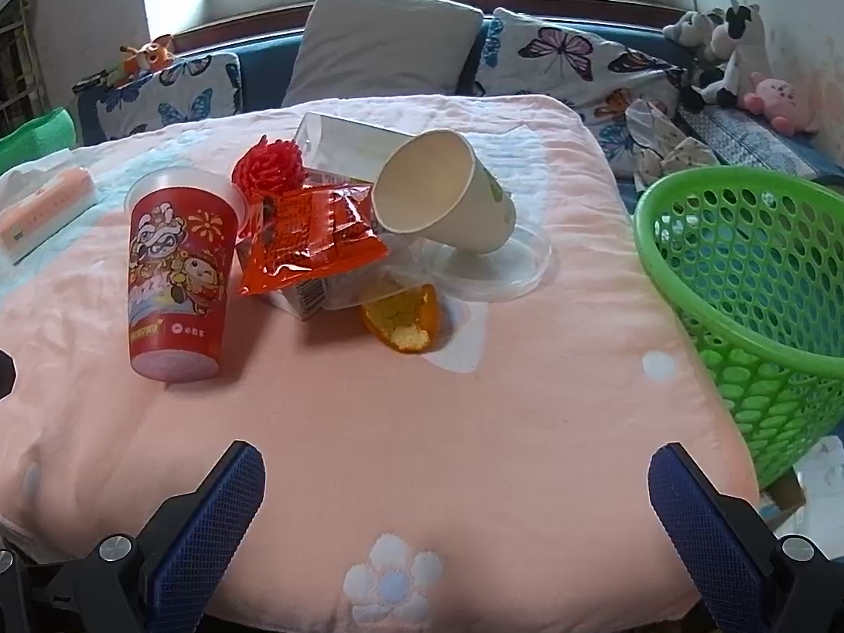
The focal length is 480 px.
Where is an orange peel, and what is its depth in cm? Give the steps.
Position in the image: (403, 316)
Edges: (369, 332), (441, 314)
Size in the image = sqrt((441 - 369)**2 + (332 - 314)**2) = 74 px
Physical size ~ 4.3 cm
Distance from the camera = focal length * physical size / size in the image = 480 * 4.3 / 74 = 27.9 cm
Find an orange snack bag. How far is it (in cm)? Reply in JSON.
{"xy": [314, 243], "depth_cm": 25.2}
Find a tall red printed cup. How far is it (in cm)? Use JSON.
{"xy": [179, 278], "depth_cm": 23.7}
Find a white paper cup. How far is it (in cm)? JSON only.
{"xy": [445, 193], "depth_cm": 29.3}
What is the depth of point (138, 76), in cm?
124.3
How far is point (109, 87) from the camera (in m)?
1.24
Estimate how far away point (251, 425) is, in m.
0.24
